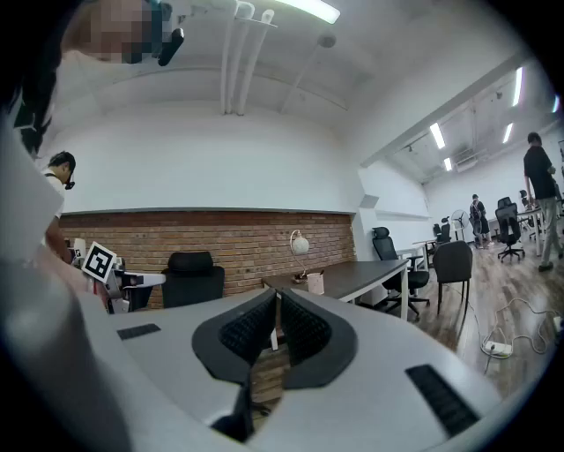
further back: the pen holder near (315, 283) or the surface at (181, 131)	the surface at (181, 131)
